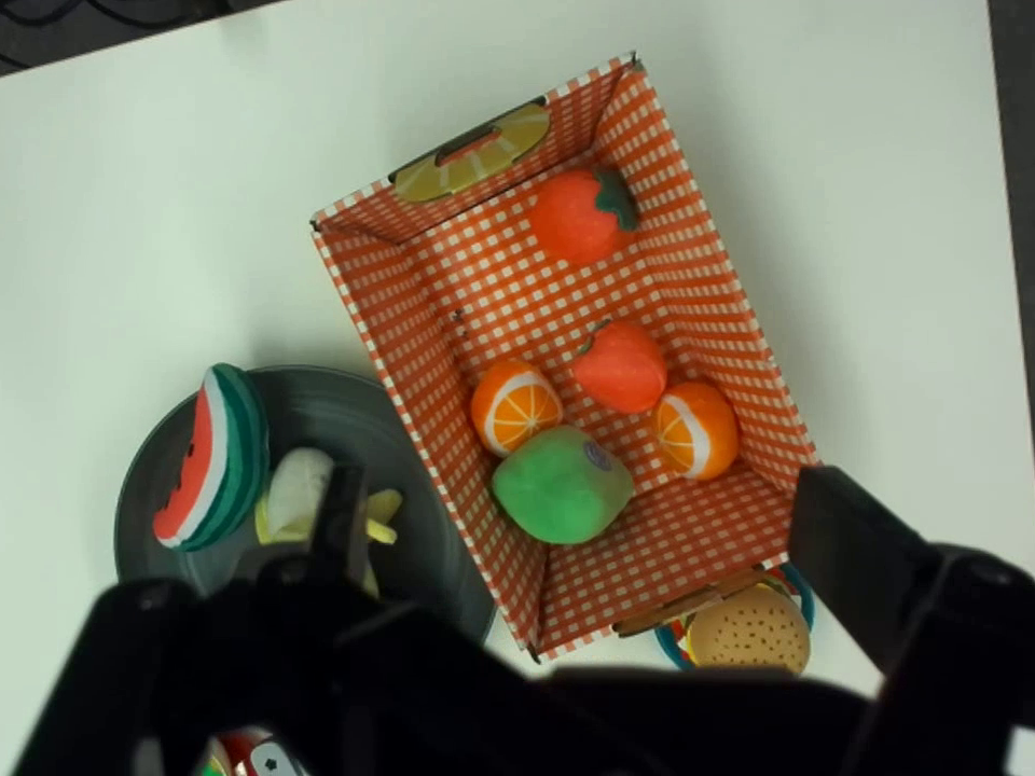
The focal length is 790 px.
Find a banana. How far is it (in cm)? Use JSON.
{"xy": [298, 492], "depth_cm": 47.4}
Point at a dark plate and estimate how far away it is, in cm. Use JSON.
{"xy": [146, 485], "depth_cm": 51.8}
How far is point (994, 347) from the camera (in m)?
0.48
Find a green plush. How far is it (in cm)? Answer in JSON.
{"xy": [563, 485], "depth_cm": 42.4}
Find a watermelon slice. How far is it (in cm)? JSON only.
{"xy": [220, 458], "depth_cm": 45.6}
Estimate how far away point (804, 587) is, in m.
0.49
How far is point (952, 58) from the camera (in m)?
0.45
